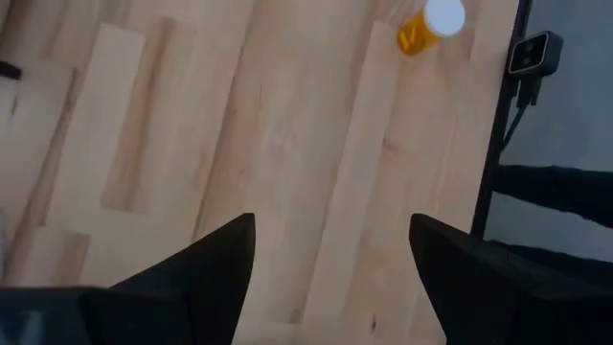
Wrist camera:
the white cap seen at x=450, y=23 depth along approach from fingertips (centimeters): 25
the white cap seen at x=450, y=23 height off gripper centerline, wrist view (centimeters): 9 up
sideways offset of the white cap seen at x=450, y=23 from fingertips (centimeters): 13 to the right
